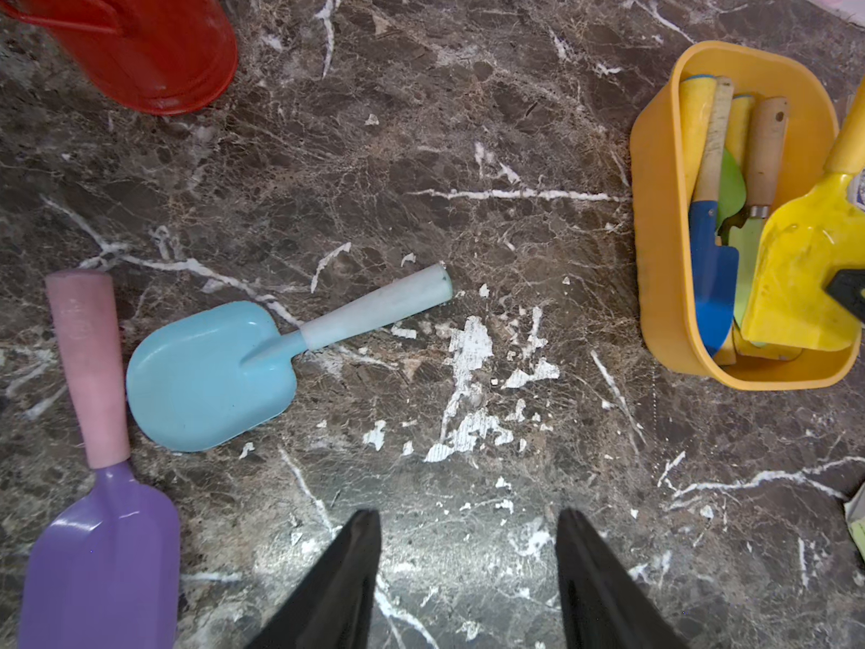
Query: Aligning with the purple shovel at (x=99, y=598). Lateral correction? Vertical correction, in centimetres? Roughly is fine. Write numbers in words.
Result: Twenty centimetres to the left, twelve centimetres down
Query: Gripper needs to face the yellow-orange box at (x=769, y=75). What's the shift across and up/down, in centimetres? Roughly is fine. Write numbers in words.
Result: Twenty-five centimetres to the right, twelve centimetres up
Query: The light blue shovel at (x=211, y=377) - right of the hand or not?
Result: No
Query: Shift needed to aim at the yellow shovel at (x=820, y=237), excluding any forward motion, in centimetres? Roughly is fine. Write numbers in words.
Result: Twenty-two centimetres to the right, three centimetres up
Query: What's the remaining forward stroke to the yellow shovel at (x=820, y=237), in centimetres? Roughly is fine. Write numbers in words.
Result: Sixteen centimetres
